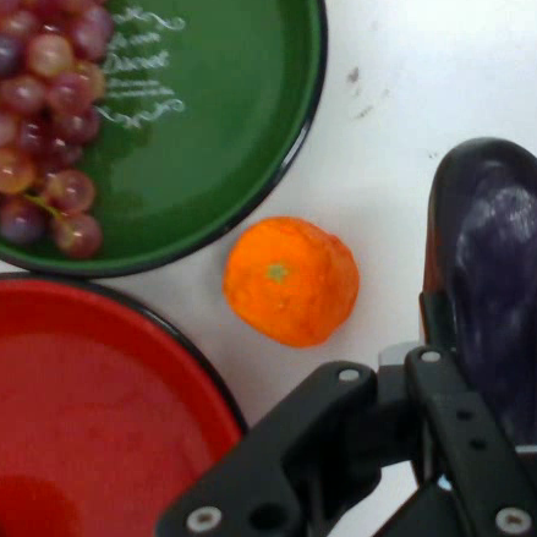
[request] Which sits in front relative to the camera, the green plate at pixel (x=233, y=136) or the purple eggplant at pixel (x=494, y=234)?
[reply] purple eggplant
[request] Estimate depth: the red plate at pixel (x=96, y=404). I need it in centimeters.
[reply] 36.5
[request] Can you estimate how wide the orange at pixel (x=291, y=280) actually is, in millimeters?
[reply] 64
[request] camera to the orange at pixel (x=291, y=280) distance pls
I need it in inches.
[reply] 12.5
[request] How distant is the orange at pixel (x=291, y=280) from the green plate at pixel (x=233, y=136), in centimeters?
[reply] 9.9
